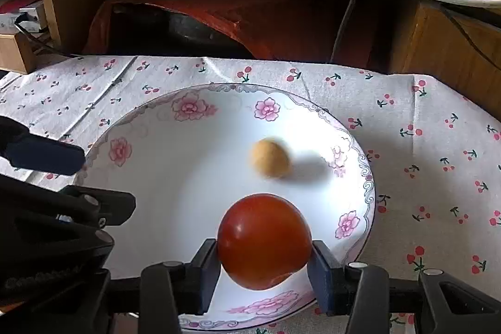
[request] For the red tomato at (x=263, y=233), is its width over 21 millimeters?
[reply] yes
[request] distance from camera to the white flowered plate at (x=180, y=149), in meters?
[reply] About 0.245 meters.
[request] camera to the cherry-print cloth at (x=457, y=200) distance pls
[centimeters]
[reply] About 22.3 centimeters from the camera.
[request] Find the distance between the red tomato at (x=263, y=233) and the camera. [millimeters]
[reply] Approximately 125 millimeters.
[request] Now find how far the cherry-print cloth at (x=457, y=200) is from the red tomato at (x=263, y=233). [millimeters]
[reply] Looks like 172 millimeters.
